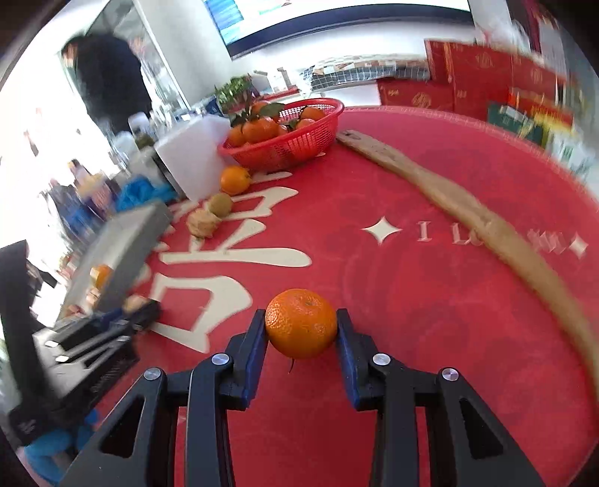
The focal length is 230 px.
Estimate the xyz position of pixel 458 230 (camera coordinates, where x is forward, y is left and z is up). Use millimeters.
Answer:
(141, -115, 19)

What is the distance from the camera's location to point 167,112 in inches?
12.47

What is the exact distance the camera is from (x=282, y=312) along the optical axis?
10.3 centimetres

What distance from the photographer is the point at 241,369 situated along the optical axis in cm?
7.3

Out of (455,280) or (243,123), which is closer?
(455,280)

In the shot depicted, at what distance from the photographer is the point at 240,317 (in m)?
0.153

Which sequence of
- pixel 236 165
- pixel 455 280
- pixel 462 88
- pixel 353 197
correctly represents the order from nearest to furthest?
1. pixel 455 280
2. pixel 353 197
3. pixel 236 165
4. pixel 462 88

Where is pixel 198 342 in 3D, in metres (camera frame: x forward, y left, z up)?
(0.149, 0.075, -0.063)

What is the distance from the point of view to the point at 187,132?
0.224 m

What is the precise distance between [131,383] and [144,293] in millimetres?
100

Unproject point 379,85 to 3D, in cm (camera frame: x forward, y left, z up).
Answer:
(101.8, -45.1, 99.4)

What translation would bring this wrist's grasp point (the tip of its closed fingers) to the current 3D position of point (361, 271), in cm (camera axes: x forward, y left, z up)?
(1.8, -3.8, 2.7)

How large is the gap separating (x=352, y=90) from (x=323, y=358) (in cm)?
154.5

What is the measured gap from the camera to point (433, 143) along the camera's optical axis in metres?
0.220

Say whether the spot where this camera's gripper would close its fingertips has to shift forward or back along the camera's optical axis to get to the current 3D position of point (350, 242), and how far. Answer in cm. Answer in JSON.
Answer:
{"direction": "forward", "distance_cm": 3.6}

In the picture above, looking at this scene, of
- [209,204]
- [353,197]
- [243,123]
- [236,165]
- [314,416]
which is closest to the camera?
[314,416]

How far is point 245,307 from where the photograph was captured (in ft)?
0.514

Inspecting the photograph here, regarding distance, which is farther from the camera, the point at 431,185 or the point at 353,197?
the point at 353,197

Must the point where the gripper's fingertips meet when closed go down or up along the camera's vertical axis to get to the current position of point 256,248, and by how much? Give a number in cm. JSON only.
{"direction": "up", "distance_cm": 4.3}

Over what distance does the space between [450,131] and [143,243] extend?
42.4 cm

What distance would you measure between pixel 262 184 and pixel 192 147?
0.103 m

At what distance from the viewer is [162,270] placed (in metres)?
0.220

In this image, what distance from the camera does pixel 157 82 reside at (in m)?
1.340

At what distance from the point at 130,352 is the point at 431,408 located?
165 mm

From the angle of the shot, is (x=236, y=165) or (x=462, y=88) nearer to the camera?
(x=236, y=165)

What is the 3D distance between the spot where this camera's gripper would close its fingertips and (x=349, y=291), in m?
0.034

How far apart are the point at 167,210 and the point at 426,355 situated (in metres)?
0.322
